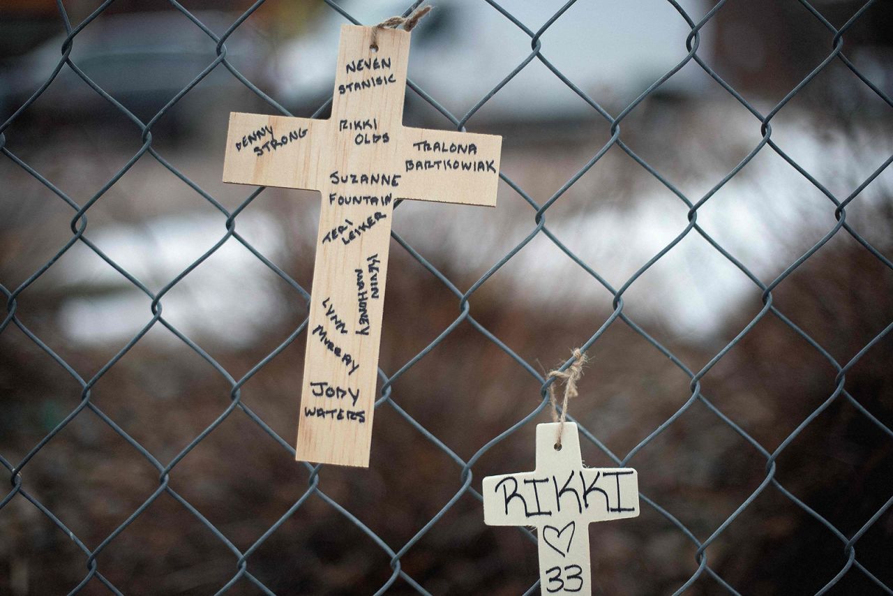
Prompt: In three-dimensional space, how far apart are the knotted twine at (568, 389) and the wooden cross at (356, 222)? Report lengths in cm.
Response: It's about 12.0 cm.

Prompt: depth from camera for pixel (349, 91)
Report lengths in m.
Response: The camera is 0.473 m from pixel (349, 91).

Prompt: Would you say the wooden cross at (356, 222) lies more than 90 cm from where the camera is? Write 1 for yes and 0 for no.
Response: 0

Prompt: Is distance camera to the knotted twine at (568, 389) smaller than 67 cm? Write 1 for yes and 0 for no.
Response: 1

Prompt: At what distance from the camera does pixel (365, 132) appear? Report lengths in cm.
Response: Close to 47.3 cm.

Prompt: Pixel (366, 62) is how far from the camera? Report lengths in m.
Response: Pixel (366, 62) sits about 0.473 m away.

